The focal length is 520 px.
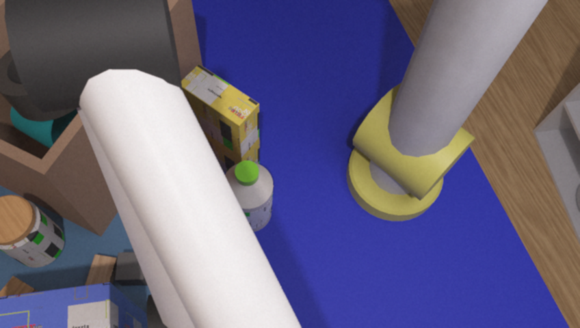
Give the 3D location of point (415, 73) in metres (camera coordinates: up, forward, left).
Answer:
(0.092, 0.531, -0.127)

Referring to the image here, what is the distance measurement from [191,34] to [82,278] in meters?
0.375

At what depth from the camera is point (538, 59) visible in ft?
6.410

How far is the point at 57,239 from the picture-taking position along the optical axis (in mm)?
717

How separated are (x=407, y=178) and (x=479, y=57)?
246 millimetres

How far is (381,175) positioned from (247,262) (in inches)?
18.42

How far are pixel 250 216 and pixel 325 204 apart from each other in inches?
5.44

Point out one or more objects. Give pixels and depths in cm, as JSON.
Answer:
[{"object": "block", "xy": [128, 270], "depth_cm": 69.7}, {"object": "box", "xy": [223, 117], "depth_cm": 64.1}, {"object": "jar", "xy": [28, 232], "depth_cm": 64.2}]

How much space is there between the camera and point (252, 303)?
0.301 m

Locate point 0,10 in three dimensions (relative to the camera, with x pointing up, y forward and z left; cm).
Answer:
(19.1, 65.0, 36.0)

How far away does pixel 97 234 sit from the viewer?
0.751 meters

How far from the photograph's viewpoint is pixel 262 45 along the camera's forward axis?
0.914 m

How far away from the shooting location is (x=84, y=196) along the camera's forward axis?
656mm

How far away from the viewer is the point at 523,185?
5.662 feet

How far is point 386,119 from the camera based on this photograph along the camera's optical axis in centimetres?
66.3

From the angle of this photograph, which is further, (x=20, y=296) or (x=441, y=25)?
(x=20, y=296)

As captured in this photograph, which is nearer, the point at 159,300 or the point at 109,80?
the point at 109,80
